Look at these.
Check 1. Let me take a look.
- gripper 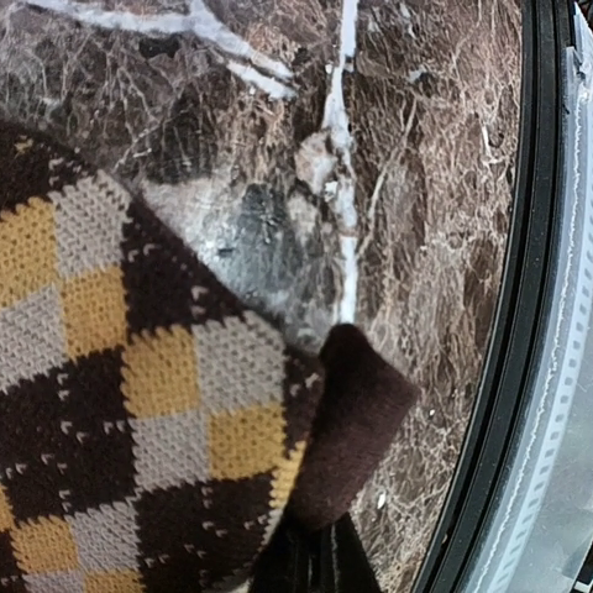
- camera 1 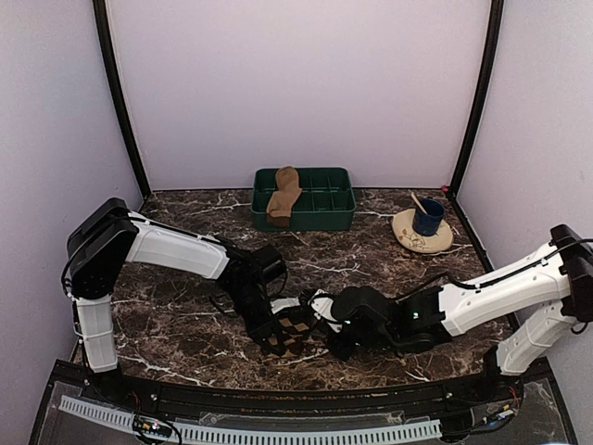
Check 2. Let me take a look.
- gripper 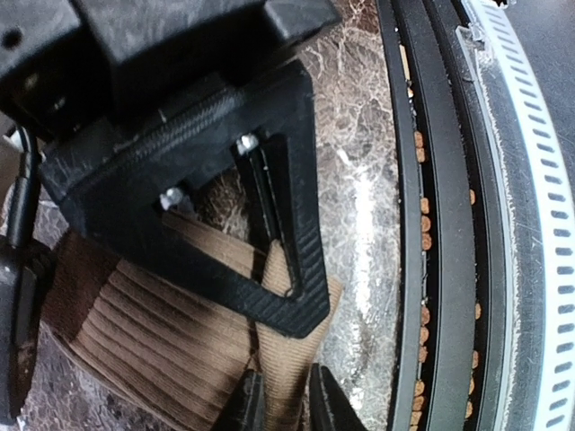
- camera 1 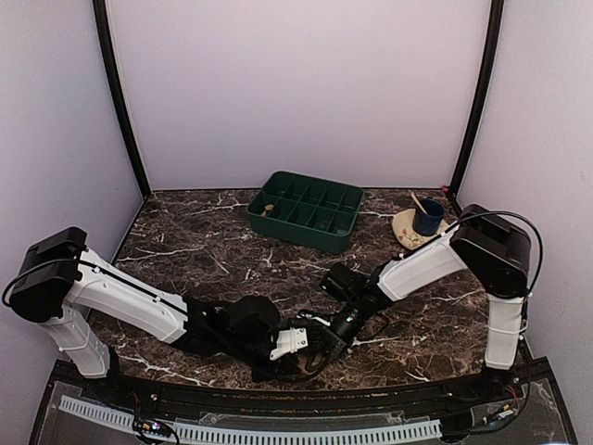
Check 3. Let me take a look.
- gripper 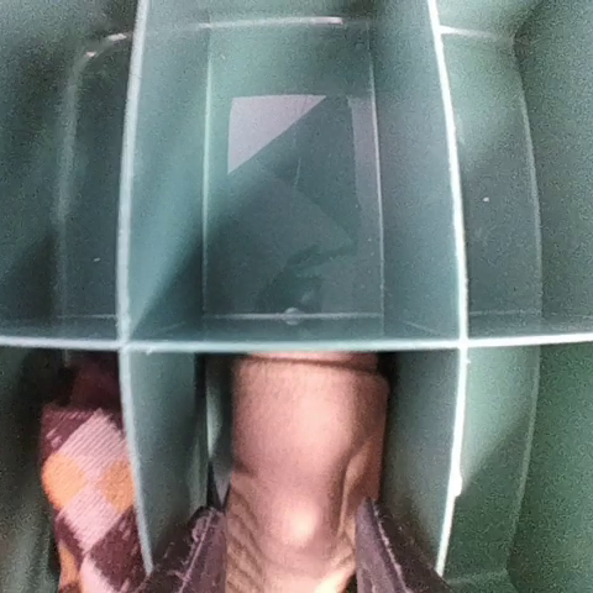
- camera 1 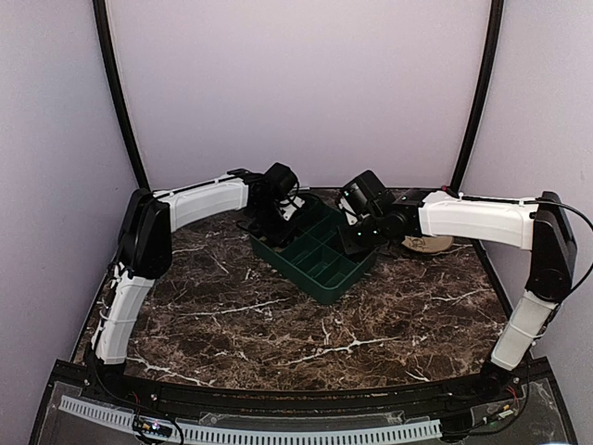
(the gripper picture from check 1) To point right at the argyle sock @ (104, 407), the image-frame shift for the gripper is up.
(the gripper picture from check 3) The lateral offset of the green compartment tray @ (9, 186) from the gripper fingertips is 3 inches left.
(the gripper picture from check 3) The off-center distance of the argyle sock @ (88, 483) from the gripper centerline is 2 inches left.
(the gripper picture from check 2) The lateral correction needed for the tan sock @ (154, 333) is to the left.
